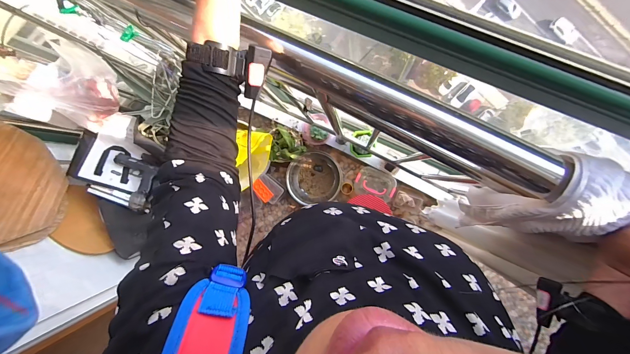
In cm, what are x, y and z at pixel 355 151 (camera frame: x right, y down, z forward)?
(18.9, -11.9, 124.3)

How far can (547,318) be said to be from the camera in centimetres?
40.3

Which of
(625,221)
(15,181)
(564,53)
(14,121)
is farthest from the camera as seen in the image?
(14,121)

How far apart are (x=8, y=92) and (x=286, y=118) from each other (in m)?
1.000

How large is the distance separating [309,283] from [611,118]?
397 mm

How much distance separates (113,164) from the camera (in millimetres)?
1137

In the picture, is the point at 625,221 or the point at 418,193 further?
the point at 418,193

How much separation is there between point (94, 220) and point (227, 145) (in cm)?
113.3

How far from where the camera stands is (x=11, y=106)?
3.039 feet

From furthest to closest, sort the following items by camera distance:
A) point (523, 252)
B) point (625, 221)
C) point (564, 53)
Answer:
point (523, 252) → point (625, 221) → point (564, 53)

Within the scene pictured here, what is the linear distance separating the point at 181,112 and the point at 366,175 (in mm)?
1062

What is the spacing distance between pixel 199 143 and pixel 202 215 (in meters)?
0.106

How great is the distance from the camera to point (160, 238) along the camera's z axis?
0.880 ft

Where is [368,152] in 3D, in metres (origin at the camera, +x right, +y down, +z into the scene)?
(0.239, -0.110, 1.193)

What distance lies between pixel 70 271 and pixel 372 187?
4.247 feet

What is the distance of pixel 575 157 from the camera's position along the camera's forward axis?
1.182 ft

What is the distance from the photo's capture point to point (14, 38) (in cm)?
140.9

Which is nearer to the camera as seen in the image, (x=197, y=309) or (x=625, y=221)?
(x=197, y=309)

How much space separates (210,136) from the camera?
13.90 inches

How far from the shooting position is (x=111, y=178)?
1132 mm

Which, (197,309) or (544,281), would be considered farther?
(544,281)

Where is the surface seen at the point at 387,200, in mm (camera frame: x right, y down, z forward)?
(361, 114, 1313)

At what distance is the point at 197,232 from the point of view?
274 mm
